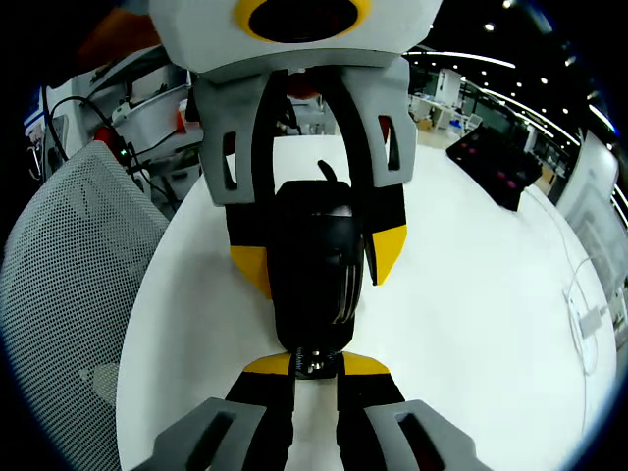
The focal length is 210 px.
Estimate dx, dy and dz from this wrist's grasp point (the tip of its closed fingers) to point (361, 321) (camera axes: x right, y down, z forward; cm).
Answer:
(3.0, -0.6, 2.2)

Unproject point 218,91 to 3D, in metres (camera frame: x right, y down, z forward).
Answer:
(-0.045, -0.071, 0.067)

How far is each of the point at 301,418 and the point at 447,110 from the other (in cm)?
438.5

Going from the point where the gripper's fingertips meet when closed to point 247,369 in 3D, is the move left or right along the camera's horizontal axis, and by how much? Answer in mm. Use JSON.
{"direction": "left", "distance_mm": 35}

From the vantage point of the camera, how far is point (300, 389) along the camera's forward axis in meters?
0.113

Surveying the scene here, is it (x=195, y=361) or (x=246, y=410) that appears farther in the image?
(x=195, y=361)

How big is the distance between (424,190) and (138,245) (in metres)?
0.397

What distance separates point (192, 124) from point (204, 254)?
107.6 centimetres

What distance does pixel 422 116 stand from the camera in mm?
3029

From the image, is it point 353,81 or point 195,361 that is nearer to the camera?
point 353,81

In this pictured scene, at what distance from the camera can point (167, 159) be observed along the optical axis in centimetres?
122.7

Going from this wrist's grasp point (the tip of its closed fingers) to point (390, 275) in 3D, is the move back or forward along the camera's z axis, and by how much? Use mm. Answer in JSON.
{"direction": "forward", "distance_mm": 51}

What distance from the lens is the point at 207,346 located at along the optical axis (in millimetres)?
128

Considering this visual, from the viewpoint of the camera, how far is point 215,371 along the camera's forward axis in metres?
0.116

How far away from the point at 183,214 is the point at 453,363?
335 millimetres

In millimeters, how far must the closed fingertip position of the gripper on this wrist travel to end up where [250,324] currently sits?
57

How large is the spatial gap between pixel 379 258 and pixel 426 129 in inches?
162.84

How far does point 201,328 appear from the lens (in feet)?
0.450

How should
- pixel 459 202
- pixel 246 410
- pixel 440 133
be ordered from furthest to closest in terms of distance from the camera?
pixel 440 133, pixel 459 202, pixel 246 410

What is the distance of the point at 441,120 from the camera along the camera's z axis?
9.255 feet

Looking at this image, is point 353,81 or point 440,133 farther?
point 440,133

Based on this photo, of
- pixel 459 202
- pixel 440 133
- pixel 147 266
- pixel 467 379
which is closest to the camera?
pixel 467 379

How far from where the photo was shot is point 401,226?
10.7cm

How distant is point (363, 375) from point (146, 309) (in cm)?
19.1

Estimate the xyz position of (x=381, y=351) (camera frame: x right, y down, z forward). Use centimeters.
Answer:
(4.6, 7.4, 13.1)

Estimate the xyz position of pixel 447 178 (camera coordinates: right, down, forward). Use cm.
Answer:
(24.3, -12.9, 31.5)

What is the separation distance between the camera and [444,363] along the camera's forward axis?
0.118 meters
